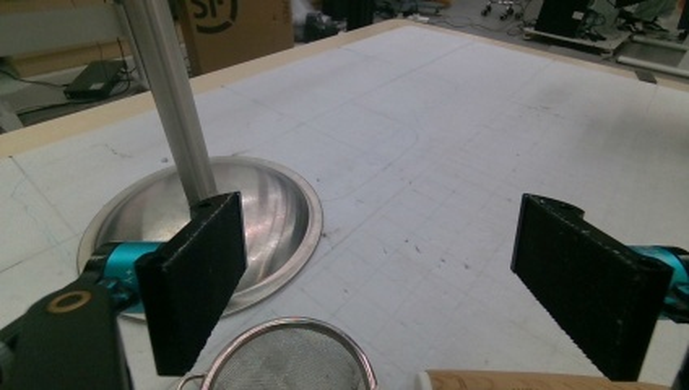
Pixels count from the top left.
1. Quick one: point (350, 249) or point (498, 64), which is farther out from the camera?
Point (498, 64) is the farther one.
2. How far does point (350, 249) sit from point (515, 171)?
The distance is about 166 millimetres.
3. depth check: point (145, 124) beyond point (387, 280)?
yes
